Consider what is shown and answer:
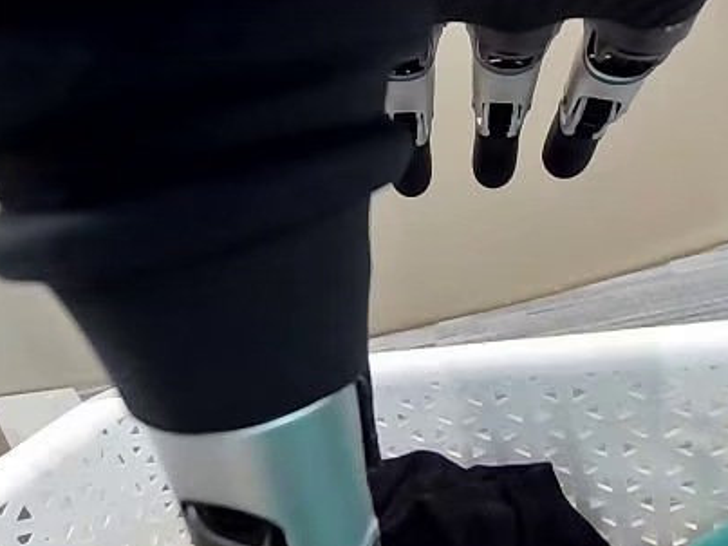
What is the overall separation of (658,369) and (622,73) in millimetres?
121

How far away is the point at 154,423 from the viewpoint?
6.5 centimetres

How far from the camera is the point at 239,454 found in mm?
61

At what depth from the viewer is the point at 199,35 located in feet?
0.147

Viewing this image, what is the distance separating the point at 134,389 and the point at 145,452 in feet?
0.666

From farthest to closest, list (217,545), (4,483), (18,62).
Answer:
(4,483) > (217,545) > (18,62)

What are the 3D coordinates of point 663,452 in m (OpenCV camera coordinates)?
(0.109, 0.066, 0.189)

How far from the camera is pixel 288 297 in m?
0.057

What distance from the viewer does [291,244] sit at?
0.055 metres

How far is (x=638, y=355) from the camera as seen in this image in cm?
18.6

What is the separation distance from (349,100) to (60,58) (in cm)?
2.3

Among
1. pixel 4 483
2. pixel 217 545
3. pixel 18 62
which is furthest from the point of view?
pixel 4 483

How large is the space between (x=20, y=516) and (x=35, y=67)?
0.706 feet

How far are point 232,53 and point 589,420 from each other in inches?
7.63

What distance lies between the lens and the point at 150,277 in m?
0.053

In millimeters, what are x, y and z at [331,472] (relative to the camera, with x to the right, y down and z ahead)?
(-4, 23, 62)

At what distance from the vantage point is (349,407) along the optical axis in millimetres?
64

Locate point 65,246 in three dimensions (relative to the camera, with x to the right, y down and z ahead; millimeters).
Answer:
(-26, -2, 51)

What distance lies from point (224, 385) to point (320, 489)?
0.054 feet

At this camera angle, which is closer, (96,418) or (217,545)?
(217,545)

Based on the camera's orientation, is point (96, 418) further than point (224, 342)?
Yes

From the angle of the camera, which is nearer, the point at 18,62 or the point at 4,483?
the point at 18,62

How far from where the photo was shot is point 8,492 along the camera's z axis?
204 millimetres
